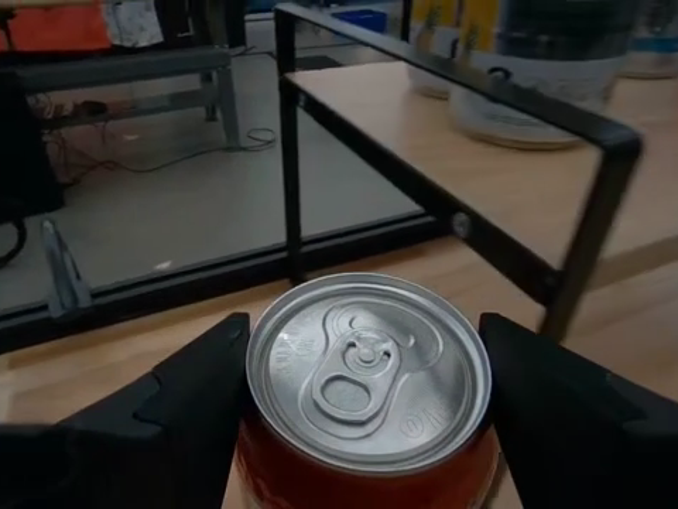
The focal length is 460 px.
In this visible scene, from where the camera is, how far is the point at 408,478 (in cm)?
8.1

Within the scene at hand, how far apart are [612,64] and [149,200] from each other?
2182 mm

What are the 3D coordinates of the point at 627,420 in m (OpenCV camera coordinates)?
(0.038, 0.022, 0.061)

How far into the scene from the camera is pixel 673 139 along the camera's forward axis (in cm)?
17.9

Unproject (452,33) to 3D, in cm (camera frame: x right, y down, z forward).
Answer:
(4.8, -9.3, 19.5)

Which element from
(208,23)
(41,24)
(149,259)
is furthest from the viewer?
(41,24)

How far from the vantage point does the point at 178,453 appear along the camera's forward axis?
0.062 meters

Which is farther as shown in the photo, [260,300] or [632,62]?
[260,300]

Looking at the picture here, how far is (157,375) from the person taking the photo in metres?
0.071

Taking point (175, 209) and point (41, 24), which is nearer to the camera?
point (175, 209)

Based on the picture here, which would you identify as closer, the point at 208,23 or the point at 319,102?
the point at 319,102

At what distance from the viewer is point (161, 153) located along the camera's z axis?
2.530m

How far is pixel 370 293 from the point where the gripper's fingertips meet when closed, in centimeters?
1.1

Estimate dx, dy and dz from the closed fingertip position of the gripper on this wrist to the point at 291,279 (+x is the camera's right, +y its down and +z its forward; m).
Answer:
(-0.041, -0.002, 0.224)

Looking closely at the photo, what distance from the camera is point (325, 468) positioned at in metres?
0.082

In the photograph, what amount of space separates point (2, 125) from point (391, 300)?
2.193 metres

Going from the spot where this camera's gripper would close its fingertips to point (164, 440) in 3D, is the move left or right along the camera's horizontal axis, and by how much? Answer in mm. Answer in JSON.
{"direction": "left", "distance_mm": 28}

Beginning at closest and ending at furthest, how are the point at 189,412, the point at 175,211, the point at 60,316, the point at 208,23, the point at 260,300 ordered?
the point at 189,412 → the point at 60,316 → the point at 260,300 → the point at 175,211 → the point at 208,23

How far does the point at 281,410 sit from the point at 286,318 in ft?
0.078

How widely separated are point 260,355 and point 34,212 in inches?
90.63

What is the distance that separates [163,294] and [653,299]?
34.1 centimetres

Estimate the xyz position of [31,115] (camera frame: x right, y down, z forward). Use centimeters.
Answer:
(-127.2, -57.6, 182.9)

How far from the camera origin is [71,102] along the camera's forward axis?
2291 millimetres

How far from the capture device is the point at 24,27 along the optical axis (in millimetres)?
2352

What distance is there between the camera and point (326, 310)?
10.9cm

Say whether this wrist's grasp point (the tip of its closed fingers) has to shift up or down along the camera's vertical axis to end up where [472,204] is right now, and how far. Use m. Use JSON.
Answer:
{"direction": "up", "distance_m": 0.035}

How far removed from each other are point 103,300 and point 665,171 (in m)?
0.299
